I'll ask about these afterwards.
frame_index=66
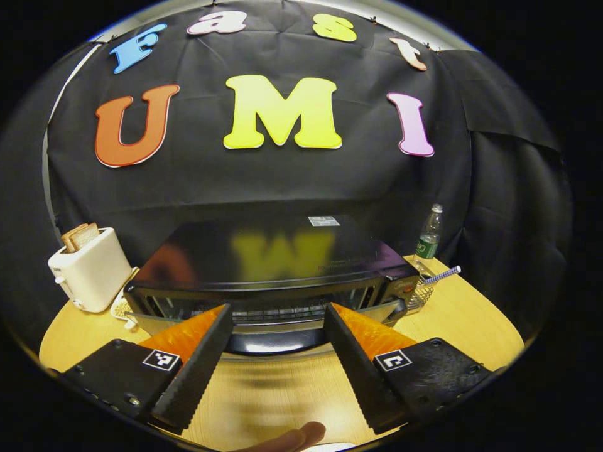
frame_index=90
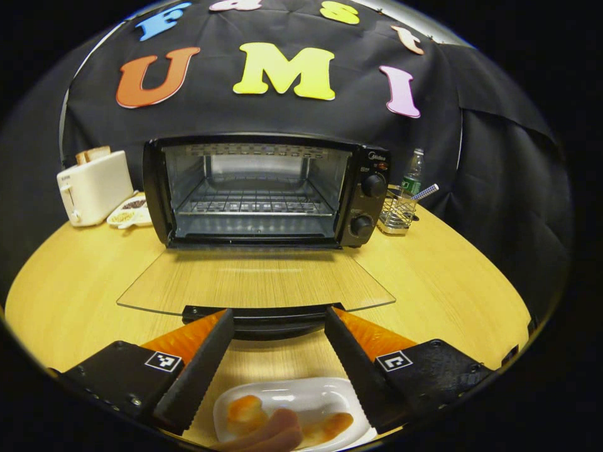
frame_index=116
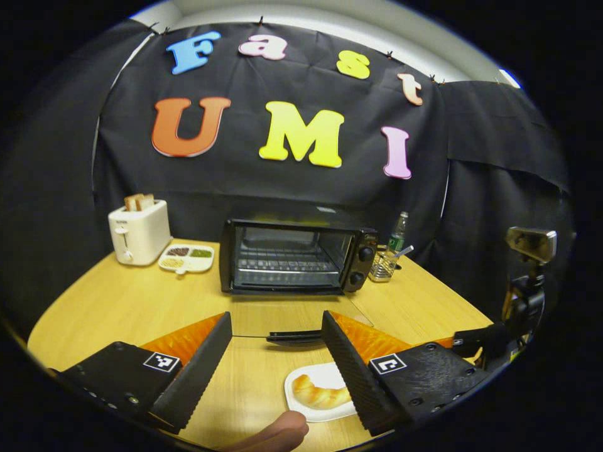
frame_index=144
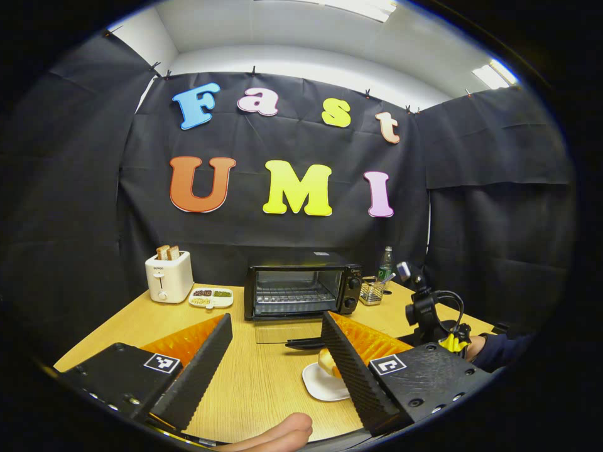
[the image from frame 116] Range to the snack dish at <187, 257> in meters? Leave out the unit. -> 0.468
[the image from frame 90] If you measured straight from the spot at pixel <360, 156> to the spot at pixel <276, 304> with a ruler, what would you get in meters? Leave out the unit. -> 0.224
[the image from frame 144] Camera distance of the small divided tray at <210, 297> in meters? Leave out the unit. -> 0.559
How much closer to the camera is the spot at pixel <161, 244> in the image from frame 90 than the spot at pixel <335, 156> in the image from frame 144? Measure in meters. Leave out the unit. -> 0.679
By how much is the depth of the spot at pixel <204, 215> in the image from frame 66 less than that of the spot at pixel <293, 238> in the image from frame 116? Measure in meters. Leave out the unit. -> 0.082
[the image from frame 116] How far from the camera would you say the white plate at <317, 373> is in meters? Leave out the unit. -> 0.218
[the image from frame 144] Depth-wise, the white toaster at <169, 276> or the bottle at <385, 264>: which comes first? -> white toaster
